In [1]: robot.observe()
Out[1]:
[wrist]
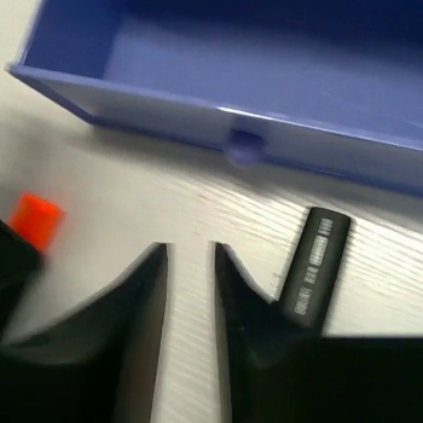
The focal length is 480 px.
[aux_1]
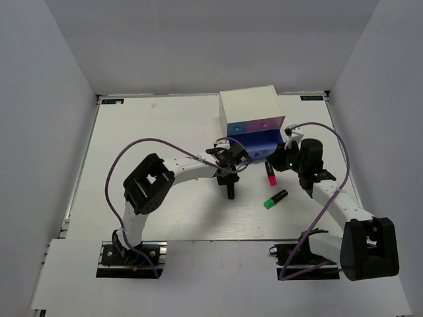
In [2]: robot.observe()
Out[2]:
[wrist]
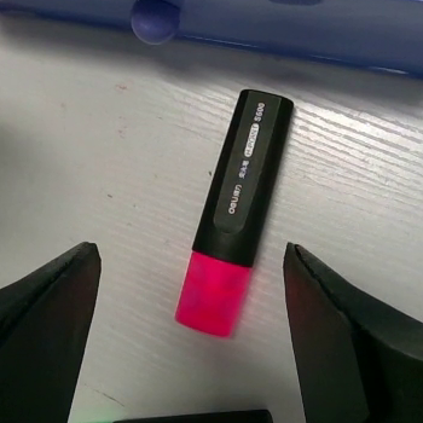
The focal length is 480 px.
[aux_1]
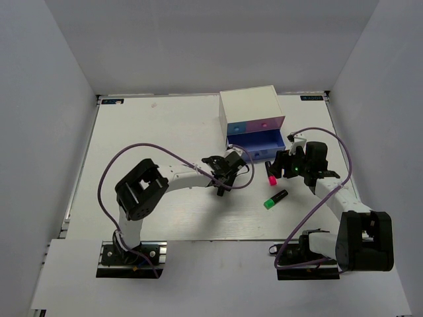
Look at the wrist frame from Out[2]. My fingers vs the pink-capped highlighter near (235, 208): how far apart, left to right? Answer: 16 millimeters right.
